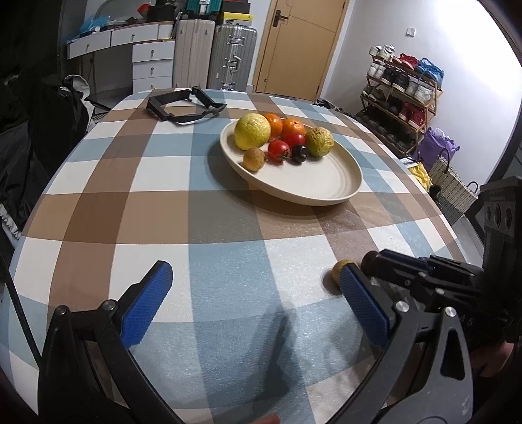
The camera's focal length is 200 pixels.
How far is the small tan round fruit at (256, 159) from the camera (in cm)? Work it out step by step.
Actual size: about 2.5 cm
Endpoints: (243, 159), (265, 159)
Size in pixels = 265 - 243 = 22 px
Distance from the camera = focal length * actual size / size in pixels = 200 * 2.5 / 22 = 22.7 cm
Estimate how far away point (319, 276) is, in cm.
15.9
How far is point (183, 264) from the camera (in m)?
0.143
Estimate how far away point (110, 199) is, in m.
0.166
